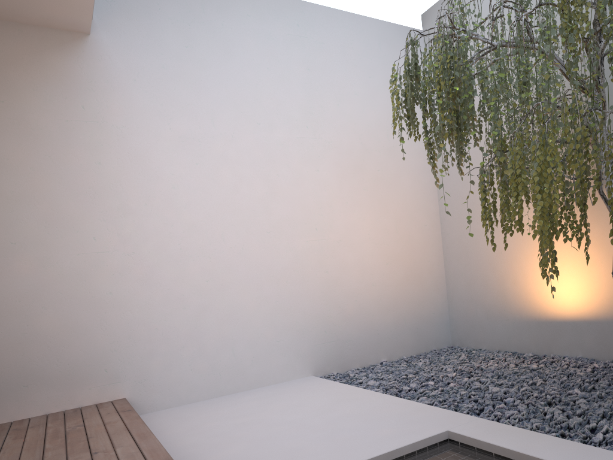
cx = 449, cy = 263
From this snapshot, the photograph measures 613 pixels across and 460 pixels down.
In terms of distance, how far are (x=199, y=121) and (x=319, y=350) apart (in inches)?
79.7

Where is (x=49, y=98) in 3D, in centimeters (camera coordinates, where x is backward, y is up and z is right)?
(-324, 106, -258)

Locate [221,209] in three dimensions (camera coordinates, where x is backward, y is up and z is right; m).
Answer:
(-3.83, 0.42, -1.73)

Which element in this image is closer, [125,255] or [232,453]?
[232,453]

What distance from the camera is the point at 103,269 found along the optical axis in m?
3.35

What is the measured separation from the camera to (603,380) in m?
3.09

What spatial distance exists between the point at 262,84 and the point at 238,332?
1989mm

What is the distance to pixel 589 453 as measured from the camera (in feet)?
6.31

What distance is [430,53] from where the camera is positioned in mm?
2718

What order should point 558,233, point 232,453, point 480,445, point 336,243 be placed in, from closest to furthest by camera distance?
point 558,233 → point 480,445 → point 232,453 → point 336,243

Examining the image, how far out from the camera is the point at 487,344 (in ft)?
15.3

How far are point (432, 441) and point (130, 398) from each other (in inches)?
91.8

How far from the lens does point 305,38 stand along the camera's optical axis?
4331 mm

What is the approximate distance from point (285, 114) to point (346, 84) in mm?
681

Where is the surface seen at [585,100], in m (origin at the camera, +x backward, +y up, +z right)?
(-2.03, 0.66, 0.54)

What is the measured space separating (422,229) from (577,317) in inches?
72.7

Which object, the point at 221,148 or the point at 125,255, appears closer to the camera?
the point at 125,255

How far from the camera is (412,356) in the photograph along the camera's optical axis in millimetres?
4793

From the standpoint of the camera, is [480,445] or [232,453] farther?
[232,453]

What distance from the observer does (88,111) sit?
336 cm

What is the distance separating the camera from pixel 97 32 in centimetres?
341

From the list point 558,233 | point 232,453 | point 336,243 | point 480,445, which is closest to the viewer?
point 558,233

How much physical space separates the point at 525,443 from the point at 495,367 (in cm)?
172
